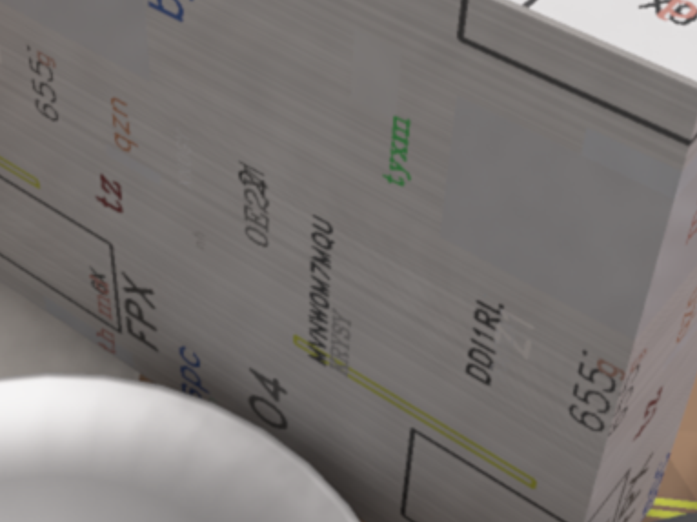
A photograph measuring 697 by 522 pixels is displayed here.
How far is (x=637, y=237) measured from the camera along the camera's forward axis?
0.985ft

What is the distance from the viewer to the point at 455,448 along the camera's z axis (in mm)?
383

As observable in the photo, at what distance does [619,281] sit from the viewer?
0.311m

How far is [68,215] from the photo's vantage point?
1.426 feet

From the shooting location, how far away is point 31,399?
433 millimetres

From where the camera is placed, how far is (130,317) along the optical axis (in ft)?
1.471

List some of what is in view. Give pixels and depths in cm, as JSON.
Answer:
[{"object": "box", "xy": [308, 110], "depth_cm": 33.8}]
